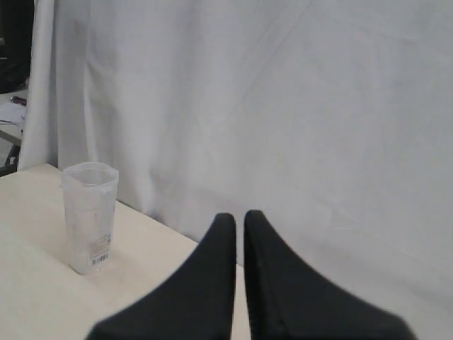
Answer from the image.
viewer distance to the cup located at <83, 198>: 53 centimeters
